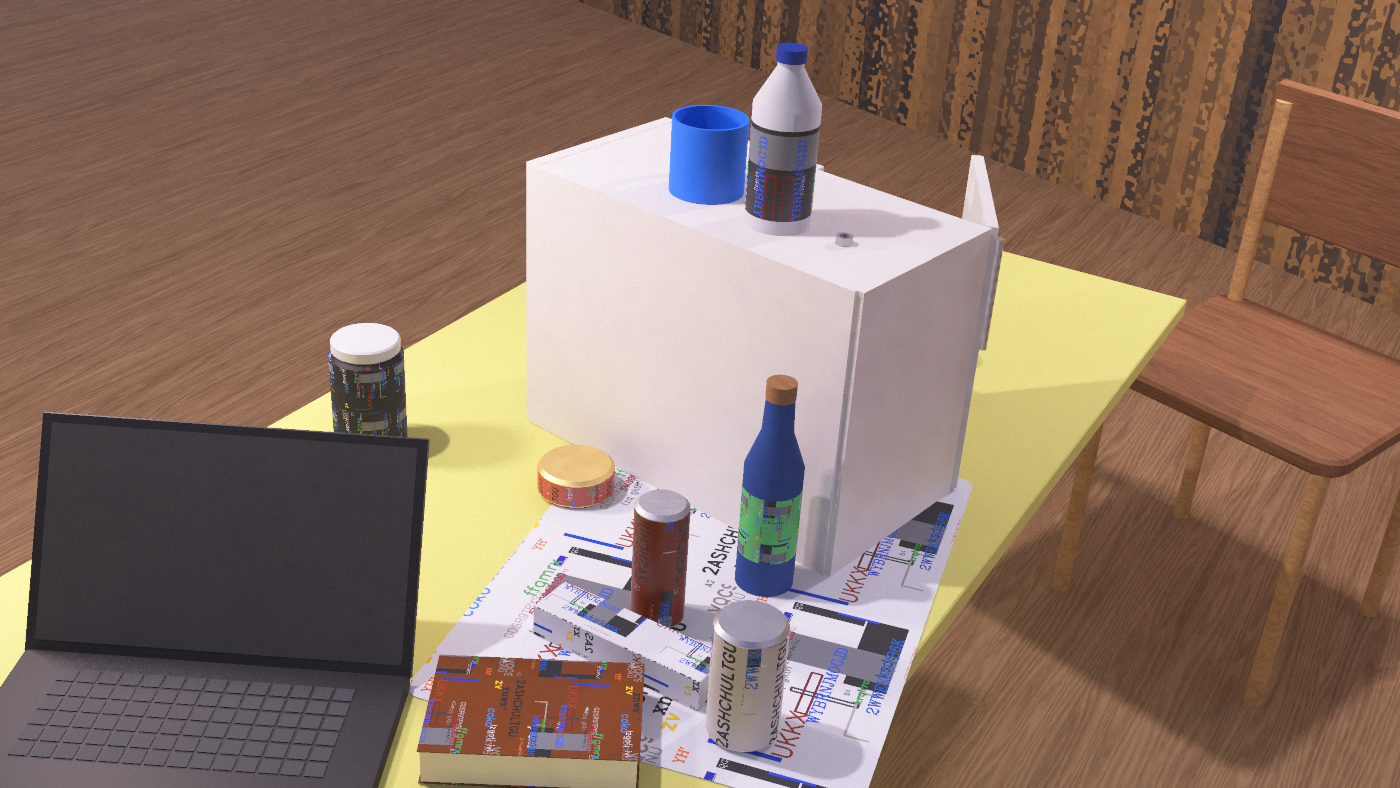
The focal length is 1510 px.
**How far is the jar at (368, 380) from the spot at (291, 193)?
(A) 2.55 metres
(B) 5.16 metres**
A

**Can you tell how far the jar at (368, 380) is from the camera?
(A) 3.49 metres
(B) 0.78 metres
(C) 1.65 metres**
C

**Looking at this photo, what's the depth of the laptop at (215, 606)?
(A) 2.20 metres
(B) 0.86 metres
(C) 1.37 metres**
C

**how far between the laptop at (215, 606) and the bottle at (771, 497)
(A) 4.29 metres
(B) 1.06 metres
(C) 2.13 metres
(D) 0.53 metres**
D

